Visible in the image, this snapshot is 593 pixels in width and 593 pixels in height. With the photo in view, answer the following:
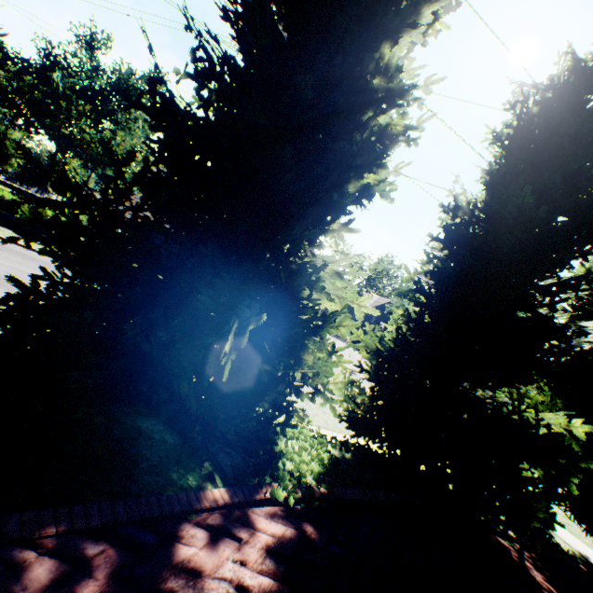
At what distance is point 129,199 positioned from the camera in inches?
109

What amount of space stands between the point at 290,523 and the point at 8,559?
7.13 ft

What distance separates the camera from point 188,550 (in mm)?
2131

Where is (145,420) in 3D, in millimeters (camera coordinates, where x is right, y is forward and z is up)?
(-1625, 3213, -1343)

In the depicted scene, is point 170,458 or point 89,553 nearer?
point 89,553

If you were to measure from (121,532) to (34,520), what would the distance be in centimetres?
51

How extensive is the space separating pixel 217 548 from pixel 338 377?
273 cm

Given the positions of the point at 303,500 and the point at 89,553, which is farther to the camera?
the point at 303,500

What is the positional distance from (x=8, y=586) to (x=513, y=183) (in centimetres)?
834

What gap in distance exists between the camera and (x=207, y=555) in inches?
85.5

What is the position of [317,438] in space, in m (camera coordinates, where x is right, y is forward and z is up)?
(0.35, 5.07, -2.42)

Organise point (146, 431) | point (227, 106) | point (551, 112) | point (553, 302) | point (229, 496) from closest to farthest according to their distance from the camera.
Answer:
point (229, 496), point (146, 431), point (227, 106), point (553, 302), point (551, 112)

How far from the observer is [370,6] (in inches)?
144

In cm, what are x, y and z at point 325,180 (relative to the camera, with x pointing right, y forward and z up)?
(37, 378, 147)

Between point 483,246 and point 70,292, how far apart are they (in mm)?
6759

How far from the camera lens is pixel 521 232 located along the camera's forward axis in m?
5.94

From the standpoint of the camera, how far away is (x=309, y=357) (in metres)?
3.31

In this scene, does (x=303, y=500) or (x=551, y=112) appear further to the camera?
(x=551, y=112)

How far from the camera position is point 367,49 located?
341cm

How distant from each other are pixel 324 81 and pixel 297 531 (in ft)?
16.2

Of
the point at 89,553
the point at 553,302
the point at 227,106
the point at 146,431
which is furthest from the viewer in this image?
the point at 553,302

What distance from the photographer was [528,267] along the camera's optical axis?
5.69 meters

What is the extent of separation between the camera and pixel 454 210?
668cm
